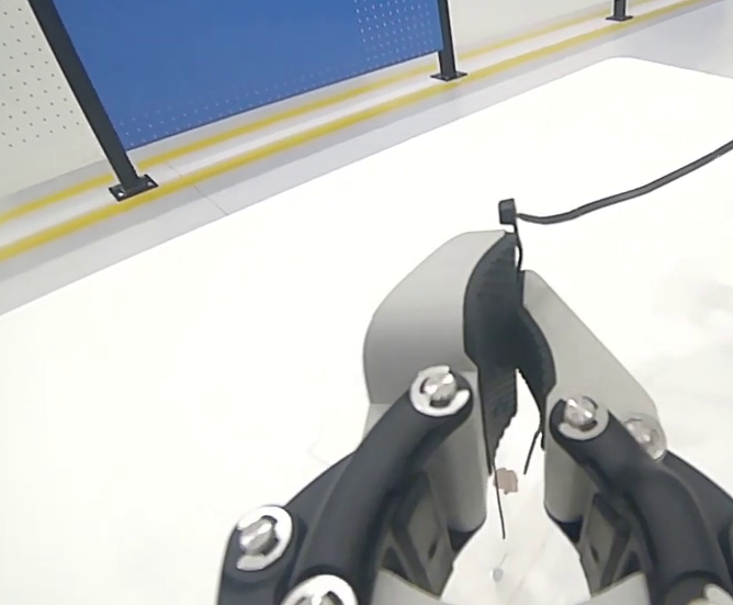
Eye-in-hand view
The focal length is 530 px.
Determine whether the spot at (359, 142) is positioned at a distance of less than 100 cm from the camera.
No
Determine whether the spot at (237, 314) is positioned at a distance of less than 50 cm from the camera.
Yes
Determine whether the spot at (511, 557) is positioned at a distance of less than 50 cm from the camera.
Yes
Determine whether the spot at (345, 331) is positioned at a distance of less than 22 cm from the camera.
No
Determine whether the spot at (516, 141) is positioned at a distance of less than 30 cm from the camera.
No
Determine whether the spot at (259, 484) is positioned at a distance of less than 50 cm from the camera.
Yes
